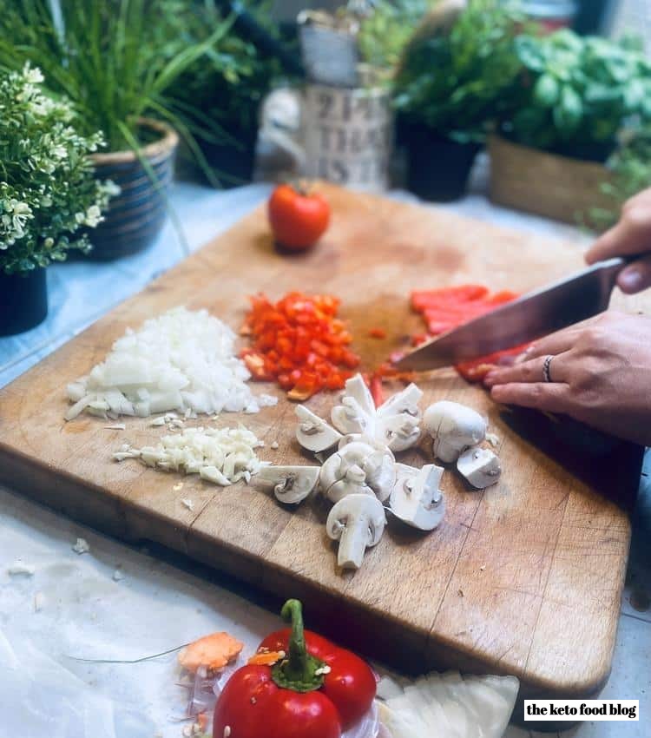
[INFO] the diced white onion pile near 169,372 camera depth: 75 centimeters
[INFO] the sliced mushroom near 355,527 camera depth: 66 centimeters
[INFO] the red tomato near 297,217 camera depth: 93 centimeters
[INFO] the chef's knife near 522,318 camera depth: 81 centimeters
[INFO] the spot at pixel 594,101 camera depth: 105 centimeters
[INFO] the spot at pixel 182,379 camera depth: 75 centimeters
